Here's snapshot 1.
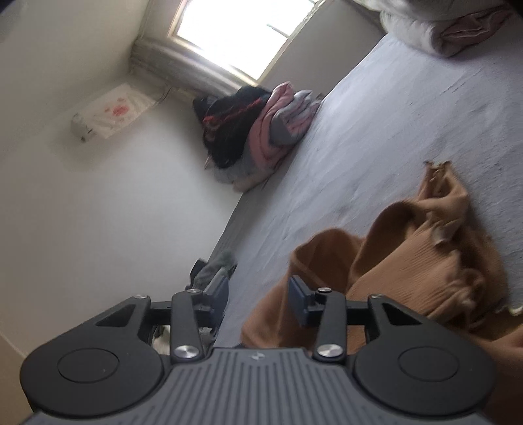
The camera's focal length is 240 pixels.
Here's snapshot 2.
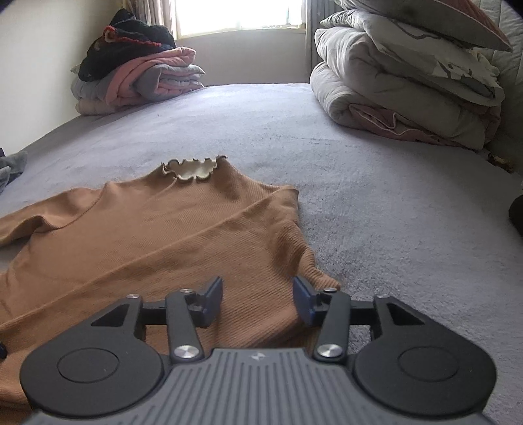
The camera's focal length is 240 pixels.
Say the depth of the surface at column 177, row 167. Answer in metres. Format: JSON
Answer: {"answer_m": 0.33}
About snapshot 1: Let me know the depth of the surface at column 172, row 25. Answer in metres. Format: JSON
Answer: {"answer_m": 1.97}
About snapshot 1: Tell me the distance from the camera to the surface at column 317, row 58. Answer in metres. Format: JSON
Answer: {"answer_m": 1.91}
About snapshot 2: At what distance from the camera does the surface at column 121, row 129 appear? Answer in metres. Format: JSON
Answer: {"answer_m": 0.63}
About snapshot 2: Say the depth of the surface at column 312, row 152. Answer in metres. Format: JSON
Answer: {"answer_m": 0.38}
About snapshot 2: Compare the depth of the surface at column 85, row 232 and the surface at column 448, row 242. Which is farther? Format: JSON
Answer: {"answer": "surface at column 85, row 232"}
